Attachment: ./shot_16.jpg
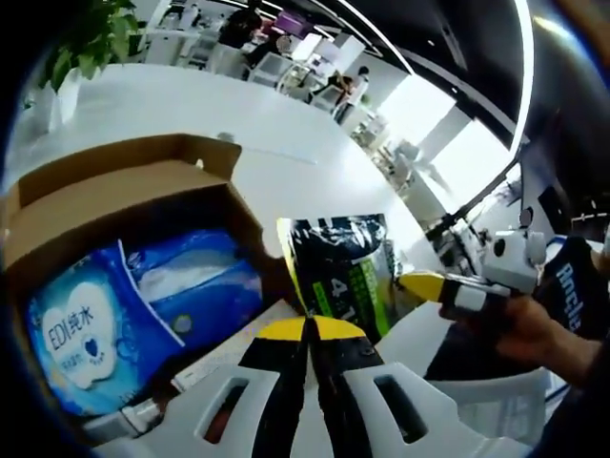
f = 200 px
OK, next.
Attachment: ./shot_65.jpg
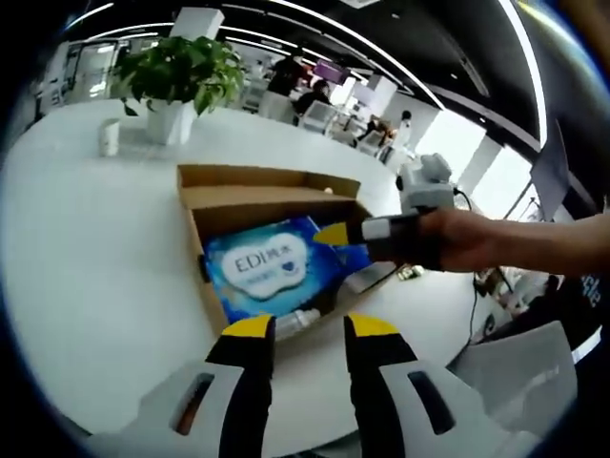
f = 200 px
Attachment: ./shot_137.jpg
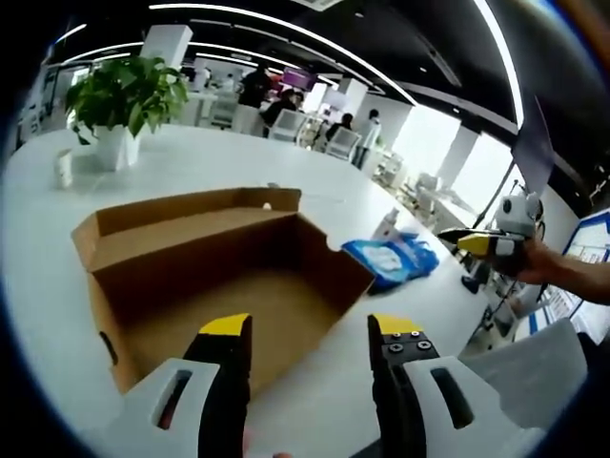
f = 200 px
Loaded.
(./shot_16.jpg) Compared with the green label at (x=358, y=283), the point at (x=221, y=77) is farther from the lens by 0.453 m.
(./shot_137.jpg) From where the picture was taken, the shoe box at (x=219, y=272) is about 0.246 m away.
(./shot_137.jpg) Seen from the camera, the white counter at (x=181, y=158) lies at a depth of 0.487 m.
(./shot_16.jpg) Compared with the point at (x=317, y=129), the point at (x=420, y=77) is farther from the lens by 3.180 m.
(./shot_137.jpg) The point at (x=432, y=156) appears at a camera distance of 4.364 m.
